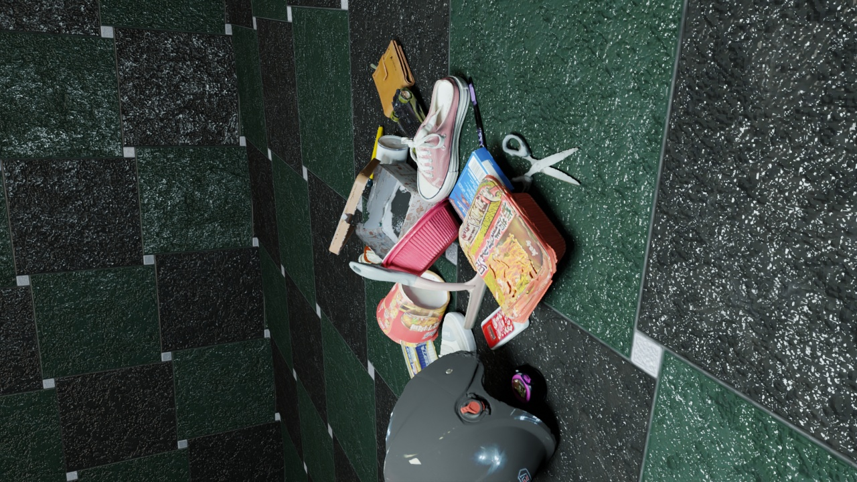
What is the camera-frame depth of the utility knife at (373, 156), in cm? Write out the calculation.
Edge pixels: (382, 126), (368, 185)
True size parallel to the image plane ≈ 13.5 cm
Apparent size = √((382 - 368)² + (185 - 126)²) = 61 px
Focal length ≈ 610 px
Depth = focal length · true size / apparent size = 610 · 13.5 / 61 = 135.0 cm
